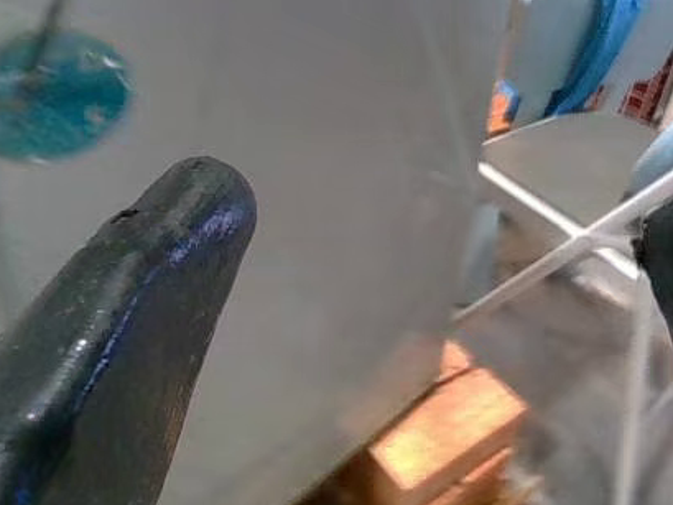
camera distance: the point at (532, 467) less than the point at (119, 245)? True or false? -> False.
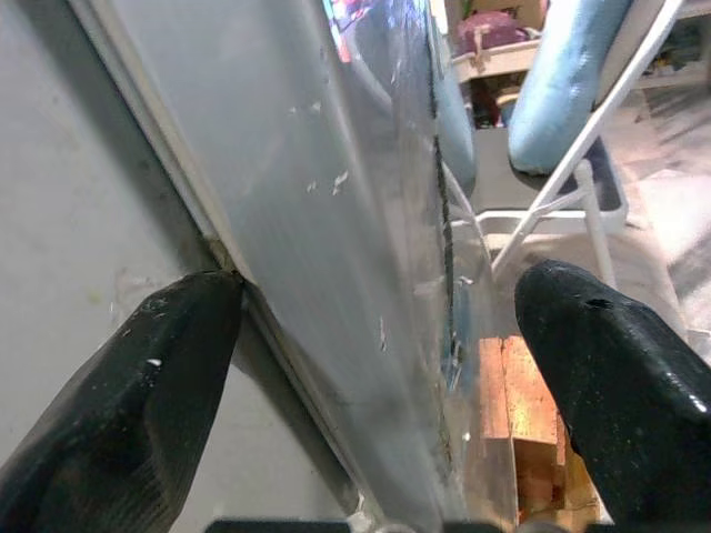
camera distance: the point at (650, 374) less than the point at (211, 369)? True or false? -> True.
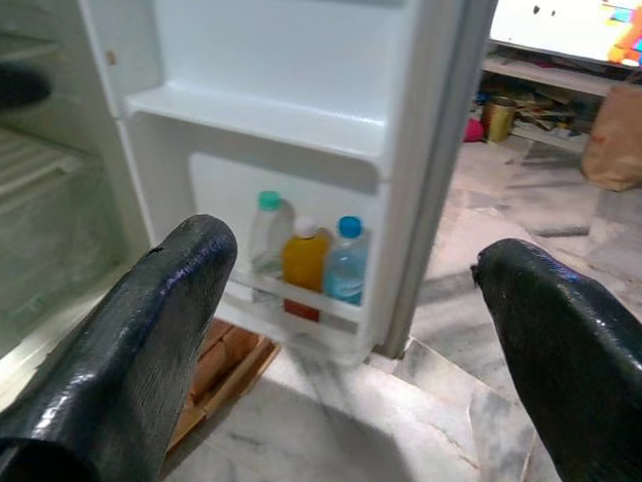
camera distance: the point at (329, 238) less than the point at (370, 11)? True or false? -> False.
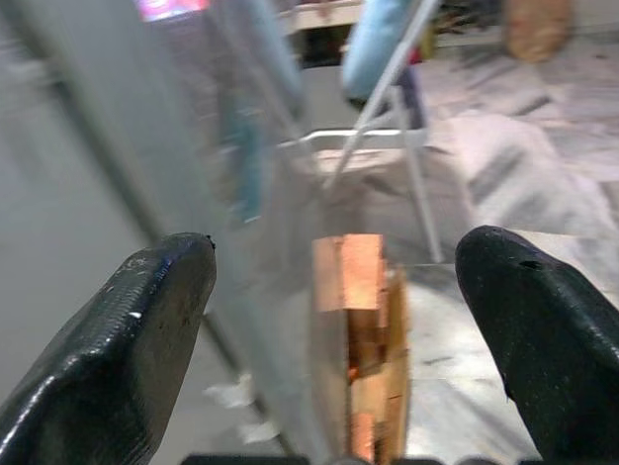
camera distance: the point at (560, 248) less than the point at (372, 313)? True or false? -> False.
